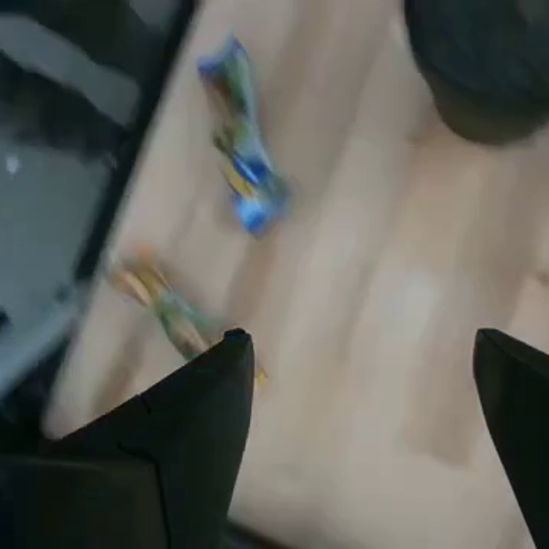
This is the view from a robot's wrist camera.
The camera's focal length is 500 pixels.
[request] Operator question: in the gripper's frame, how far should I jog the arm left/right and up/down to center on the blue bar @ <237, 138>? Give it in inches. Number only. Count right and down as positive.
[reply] -2.7, -0.9
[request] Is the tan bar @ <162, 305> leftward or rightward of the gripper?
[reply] left
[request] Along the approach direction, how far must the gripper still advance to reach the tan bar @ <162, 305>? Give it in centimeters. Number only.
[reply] 20.9
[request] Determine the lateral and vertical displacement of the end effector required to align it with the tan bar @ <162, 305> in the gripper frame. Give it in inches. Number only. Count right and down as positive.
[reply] -4.8, 3.3
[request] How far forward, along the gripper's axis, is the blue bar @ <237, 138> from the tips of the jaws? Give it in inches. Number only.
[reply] 9.2
